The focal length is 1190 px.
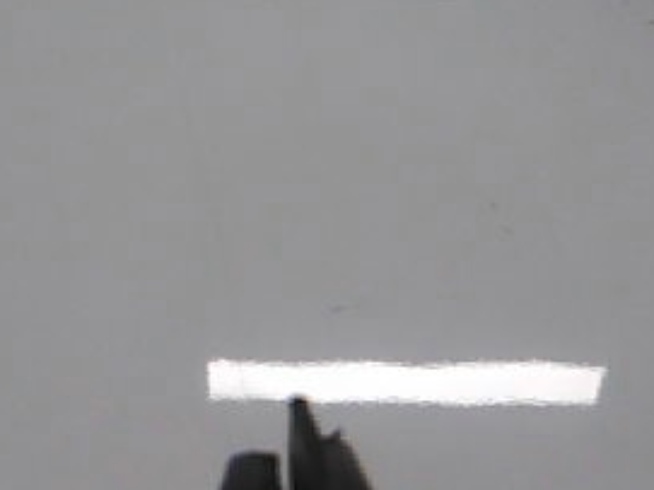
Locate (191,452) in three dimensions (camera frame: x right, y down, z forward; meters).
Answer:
(-0.038, 0.058, 0.334)

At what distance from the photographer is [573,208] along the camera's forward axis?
346 millimetres

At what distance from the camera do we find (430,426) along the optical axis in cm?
33.6

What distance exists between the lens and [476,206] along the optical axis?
0.347 m

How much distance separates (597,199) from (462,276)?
0.045m

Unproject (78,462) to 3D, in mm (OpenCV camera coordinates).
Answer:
(-70, 61, 334)

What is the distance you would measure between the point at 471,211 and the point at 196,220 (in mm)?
80

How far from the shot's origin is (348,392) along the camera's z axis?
1.107 ft

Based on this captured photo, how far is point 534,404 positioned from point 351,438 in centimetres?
5.2

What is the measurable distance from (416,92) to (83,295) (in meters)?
0.114

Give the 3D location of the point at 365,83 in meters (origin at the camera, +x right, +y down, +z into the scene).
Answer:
(0.011, -0.048, 0.353)

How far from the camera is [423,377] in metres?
0.338

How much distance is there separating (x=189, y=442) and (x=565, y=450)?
0.344 ft

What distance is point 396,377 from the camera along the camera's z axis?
338 millimetres

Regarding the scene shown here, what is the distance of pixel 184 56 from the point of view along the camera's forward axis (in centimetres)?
35.4

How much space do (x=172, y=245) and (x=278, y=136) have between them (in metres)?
0.045

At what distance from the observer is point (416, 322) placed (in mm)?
341

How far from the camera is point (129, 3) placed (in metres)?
0.357
